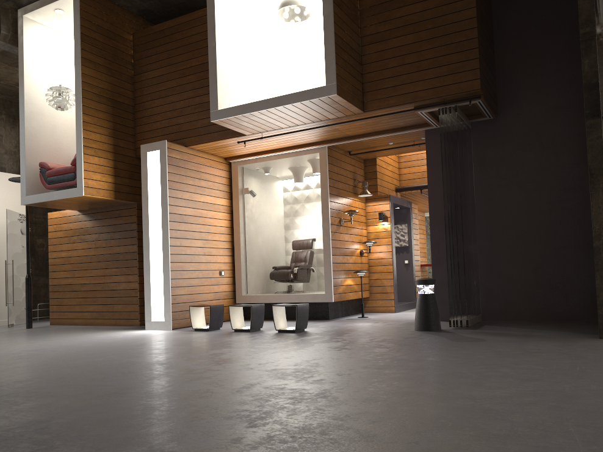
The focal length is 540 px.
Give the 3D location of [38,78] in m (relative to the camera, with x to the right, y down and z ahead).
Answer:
(-4.77, -2.67, 9.90)

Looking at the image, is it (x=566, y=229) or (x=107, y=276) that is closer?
(x=566, y=229)

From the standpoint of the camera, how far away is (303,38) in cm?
922

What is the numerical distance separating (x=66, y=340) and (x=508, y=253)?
6.53m

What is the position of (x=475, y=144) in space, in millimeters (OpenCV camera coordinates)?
(2664, -1237, 8358)

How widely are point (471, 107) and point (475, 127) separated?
2.46 feet

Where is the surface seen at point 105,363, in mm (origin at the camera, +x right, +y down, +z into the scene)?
(-1931, 1351, 5245)

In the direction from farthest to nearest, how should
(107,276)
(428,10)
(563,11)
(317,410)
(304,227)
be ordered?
(304,227) → (107,276) → (563,11) → (428,10) → (317,410)

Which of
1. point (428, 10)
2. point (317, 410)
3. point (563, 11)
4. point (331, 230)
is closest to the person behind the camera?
point (317, 410)

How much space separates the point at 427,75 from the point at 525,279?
3.25m

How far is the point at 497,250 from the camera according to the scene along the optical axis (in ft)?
26.6

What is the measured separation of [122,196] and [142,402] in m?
6.61

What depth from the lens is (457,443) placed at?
2.39 meters

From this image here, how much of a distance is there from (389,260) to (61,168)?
617 centimetres

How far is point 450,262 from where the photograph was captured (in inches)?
291

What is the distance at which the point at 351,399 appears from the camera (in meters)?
3.32

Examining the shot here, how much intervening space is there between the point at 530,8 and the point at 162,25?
6.05 meters

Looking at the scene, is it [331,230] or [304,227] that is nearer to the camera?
[331,230]

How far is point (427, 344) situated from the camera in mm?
5740

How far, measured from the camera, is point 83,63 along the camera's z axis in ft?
29.6

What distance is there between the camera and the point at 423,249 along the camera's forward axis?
51.6 feet

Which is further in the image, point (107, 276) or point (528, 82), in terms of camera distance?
point (107, 276)

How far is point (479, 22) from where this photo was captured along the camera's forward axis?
727 centimetres
